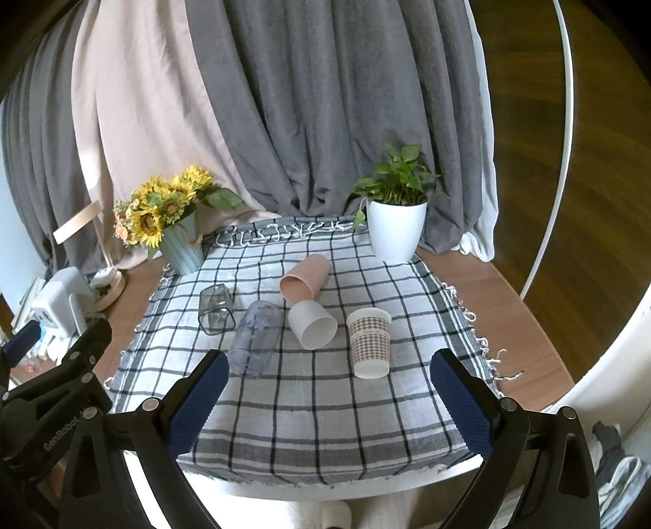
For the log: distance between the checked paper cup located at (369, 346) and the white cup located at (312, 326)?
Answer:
I get 94 millimetres.
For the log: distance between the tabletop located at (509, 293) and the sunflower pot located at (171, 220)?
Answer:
I get 774 millimetres.
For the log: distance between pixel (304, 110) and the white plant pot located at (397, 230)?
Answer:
I get 383 millimetres.
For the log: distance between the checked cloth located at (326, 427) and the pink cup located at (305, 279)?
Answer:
I get 260 millimetres.
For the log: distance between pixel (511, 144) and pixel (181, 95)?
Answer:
I get 803 millimetres.
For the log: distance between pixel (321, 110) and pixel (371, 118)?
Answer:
I get 132 millimetres.
